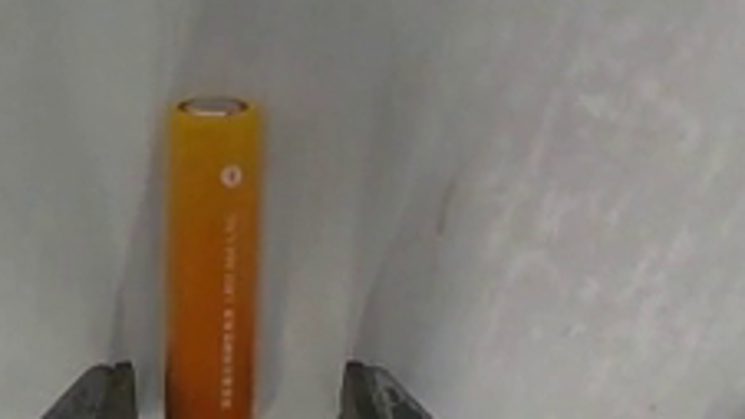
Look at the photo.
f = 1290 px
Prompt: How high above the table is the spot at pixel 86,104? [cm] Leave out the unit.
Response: 0.0

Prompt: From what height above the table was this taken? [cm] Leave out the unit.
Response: 13.7

